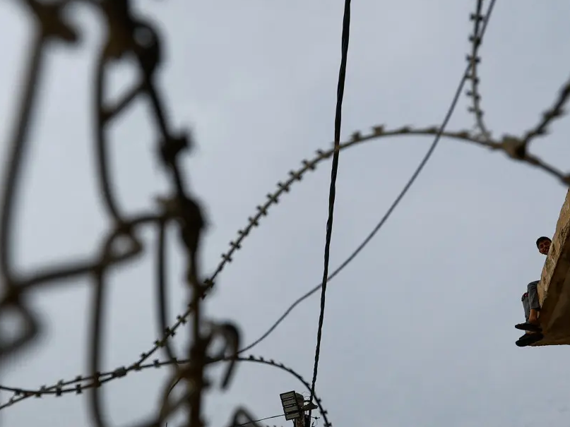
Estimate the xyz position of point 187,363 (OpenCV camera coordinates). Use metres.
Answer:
(-0.24, 0.37, 1.48)

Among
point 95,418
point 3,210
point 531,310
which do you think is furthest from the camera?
point 531,310

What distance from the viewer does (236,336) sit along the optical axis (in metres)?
1.58

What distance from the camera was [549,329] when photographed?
6497 millimetres

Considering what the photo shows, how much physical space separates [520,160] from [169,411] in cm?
119

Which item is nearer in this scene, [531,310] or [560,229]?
[560,229]

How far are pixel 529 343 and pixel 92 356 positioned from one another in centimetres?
644

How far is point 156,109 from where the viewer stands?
4.19 feet

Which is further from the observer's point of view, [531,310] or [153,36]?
[531,310]

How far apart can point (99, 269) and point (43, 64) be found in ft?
1.38

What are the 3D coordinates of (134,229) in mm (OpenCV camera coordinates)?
(-324, 35, 1314)

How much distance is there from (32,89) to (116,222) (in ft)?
1.02

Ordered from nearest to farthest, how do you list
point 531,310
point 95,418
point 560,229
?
point 95,418, point 560,229, point 531,310

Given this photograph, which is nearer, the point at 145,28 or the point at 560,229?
the point at 145,28

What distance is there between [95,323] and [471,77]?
1710mm

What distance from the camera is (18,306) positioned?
1.17m

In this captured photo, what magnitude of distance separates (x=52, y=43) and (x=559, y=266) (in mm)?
5421

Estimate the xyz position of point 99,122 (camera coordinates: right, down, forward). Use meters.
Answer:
(-0.37, -0.18, 1.22)

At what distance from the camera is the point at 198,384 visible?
56.7 inches

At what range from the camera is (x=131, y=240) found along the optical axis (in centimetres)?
132

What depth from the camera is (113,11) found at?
1.20 m

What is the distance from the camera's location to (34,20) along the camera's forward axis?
1156mm

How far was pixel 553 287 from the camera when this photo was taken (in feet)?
19.3
